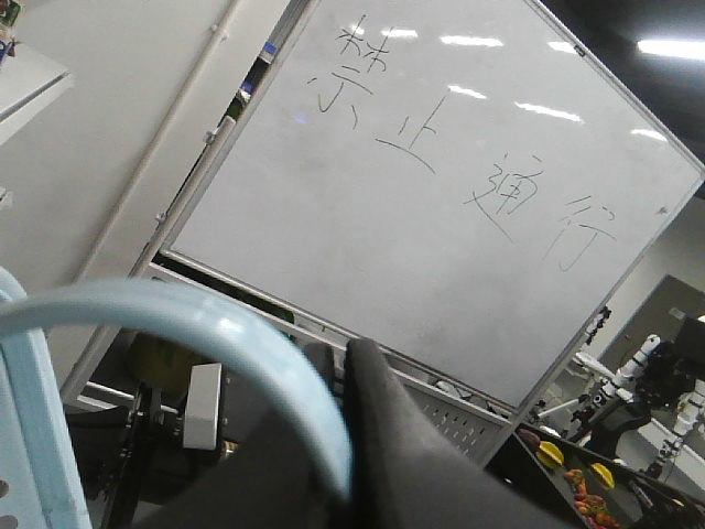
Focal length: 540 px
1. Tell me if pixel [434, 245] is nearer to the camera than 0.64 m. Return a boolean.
False
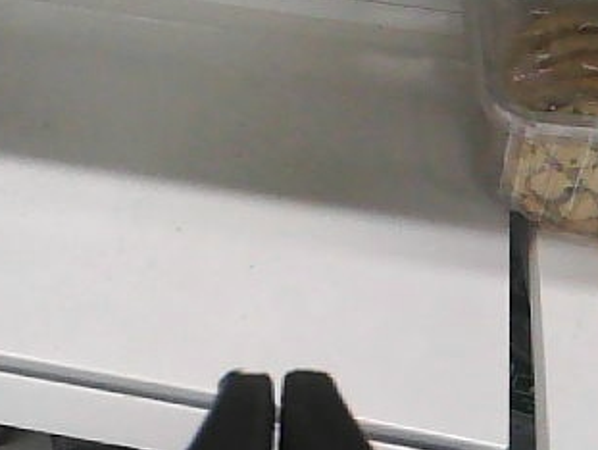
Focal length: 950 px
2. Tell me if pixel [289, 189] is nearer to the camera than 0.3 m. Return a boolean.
False
